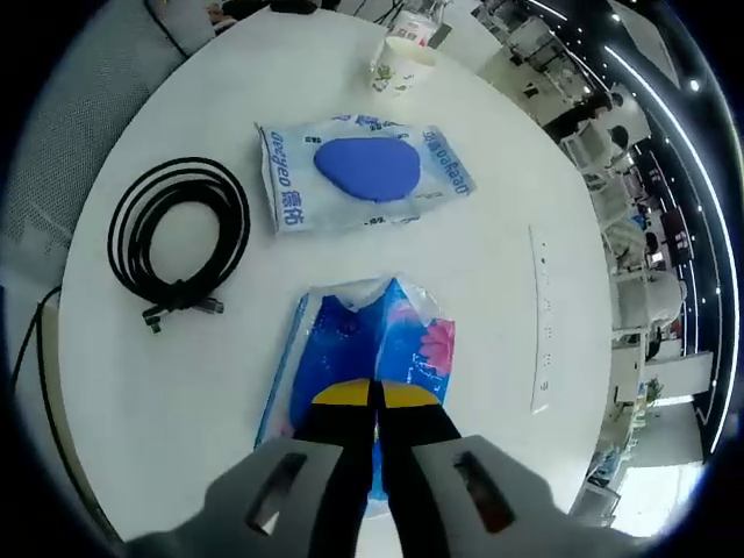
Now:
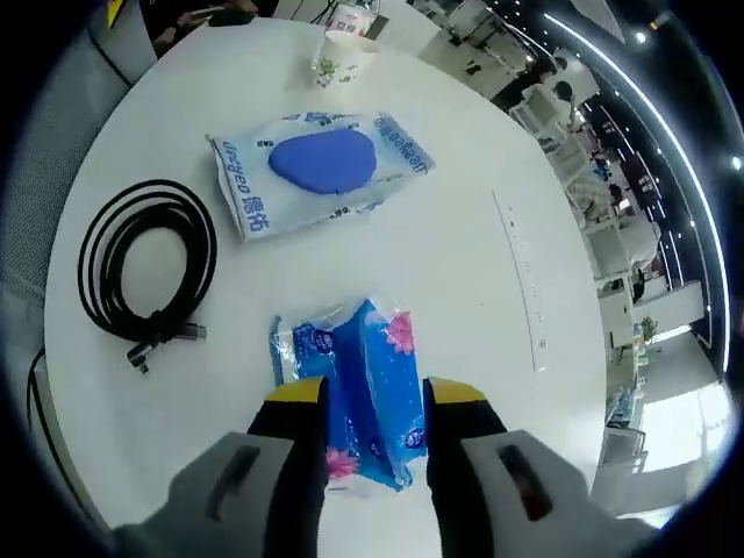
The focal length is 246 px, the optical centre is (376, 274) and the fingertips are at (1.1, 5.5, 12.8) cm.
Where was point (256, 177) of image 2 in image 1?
[298, 172]
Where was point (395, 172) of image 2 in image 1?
[436, 190]
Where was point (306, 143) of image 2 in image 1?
[353, 146]
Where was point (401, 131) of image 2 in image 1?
[449, 149]
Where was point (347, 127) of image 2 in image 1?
[396, 136]
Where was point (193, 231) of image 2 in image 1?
[228, 211]
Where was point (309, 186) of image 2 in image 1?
[350, 190]
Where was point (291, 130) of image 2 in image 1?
[340, 131]
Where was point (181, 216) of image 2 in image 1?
[219, 195]
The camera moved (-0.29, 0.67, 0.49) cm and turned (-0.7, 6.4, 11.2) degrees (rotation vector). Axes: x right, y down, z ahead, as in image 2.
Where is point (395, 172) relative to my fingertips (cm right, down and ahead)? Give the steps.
In image 1: (436, 190)
Lens distortion: small
Corrected for the turn = (436, 190) rotated by (0.7, -6.4, -11.2) degrees = (391, 181)
Disparity in y = 181 - 172 = 9 px, too small to triangulate
Depth by eye: about 23.5 cm
Right of the camera: about 2.0 cm
Down from the camera: about -10.4 cm
Offset = (right, down, depth) - fingertips = (2.0, -10.4, 23.5) - (1.1, 5.5, 12.8) = (0.9, -15.9, 10.7) cm
Between the fingers? no
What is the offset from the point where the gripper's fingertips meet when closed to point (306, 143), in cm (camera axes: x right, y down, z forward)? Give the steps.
In image 1: (353, 146)
Lens distortion: too large to triangulate
Depth by eye: about 19.7 cm
Right of the camera: about -6.4 cm
Down from the camera: about -12.1 cm
Offset = (right, down, depth) - fingertips = (-6.4, -12.1, 19.7) - (1.1, 5.5, 12.8) = (-7.5, -17.6, 6.9) cm
Between the fingers? no
